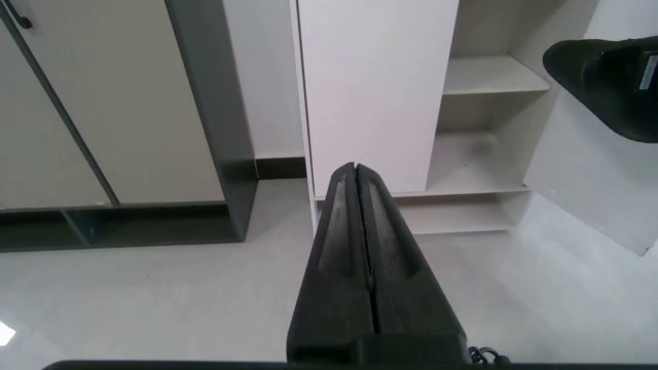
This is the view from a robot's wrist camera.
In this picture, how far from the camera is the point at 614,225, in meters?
0.641
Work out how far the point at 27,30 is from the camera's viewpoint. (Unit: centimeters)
58.0
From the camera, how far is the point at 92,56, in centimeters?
60.9
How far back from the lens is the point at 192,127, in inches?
27.7
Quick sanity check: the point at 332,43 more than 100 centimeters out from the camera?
no
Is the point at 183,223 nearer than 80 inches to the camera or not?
yes
